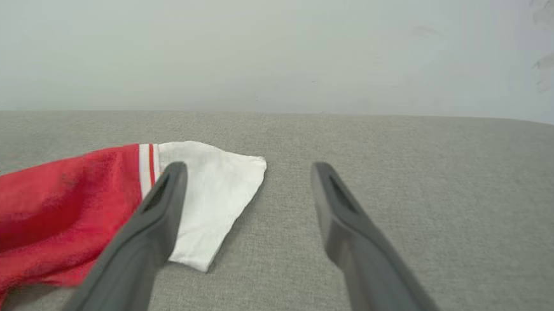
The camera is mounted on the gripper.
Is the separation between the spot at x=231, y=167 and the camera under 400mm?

Yes.

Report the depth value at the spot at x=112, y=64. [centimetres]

58.3cm.

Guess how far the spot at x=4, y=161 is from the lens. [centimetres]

32.9cm.

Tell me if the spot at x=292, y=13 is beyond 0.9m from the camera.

No.

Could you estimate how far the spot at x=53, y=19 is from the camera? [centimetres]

54.0cm.

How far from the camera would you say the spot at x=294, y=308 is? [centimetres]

20.1cm.

